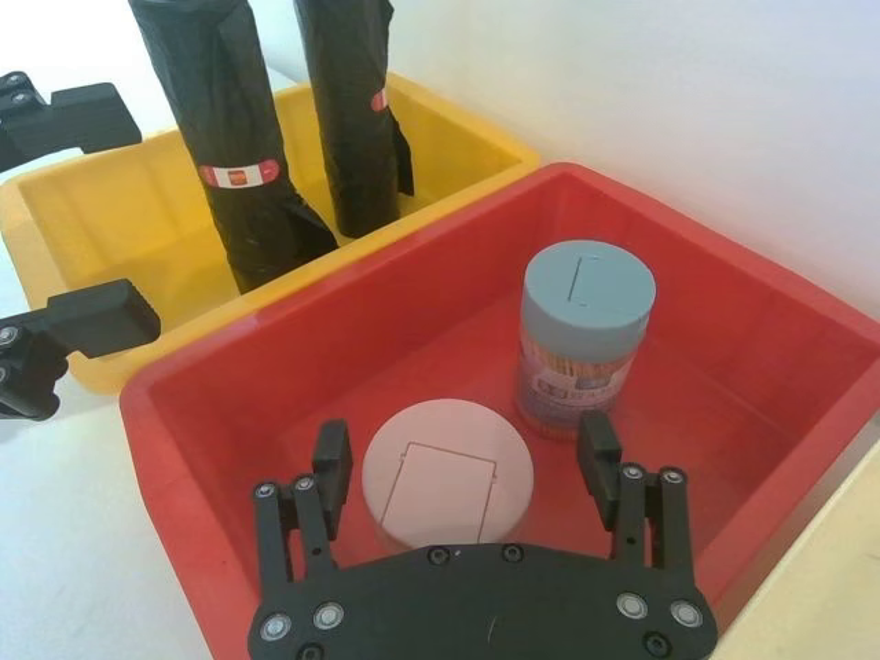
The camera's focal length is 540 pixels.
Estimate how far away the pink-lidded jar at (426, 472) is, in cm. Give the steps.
Actual span ~ 4.9 cm
Edges: (361, 477), (533, 466)
Apparent span = sqrt((533 - 361)**2 + (477 - 466)**2) = 172 px
Distance from the camera = focal length * actual span / apparent span = 540 * 4.9 / 172 = 15.4 cm
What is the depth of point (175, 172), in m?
0.320
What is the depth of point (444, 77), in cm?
37.0
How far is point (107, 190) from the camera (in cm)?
30.4
